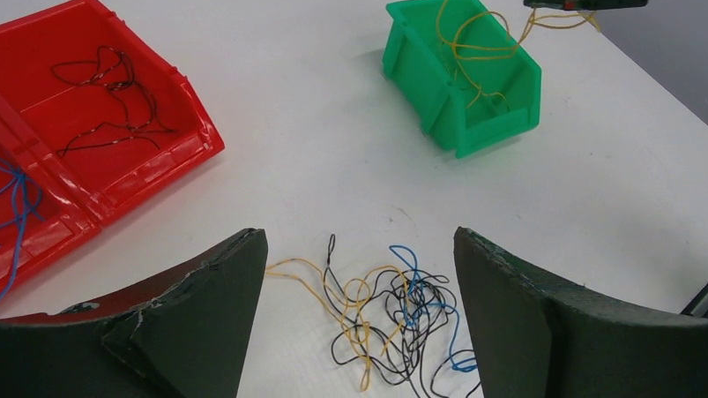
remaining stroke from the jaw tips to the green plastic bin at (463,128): 21.3 cm
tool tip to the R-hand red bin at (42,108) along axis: 20.5 cm
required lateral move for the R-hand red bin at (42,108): left
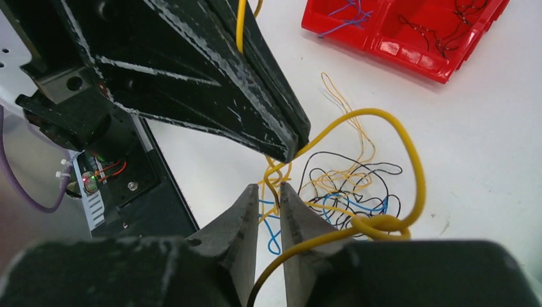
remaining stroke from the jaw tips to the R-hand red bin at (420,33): 33.8 cm
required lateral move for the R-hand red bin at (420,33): right
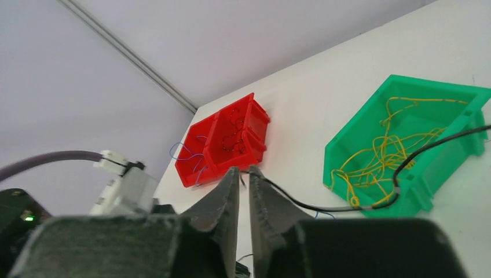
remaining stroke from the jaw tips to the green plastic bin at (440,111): 15.5 cm
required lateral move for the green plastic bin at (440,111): right
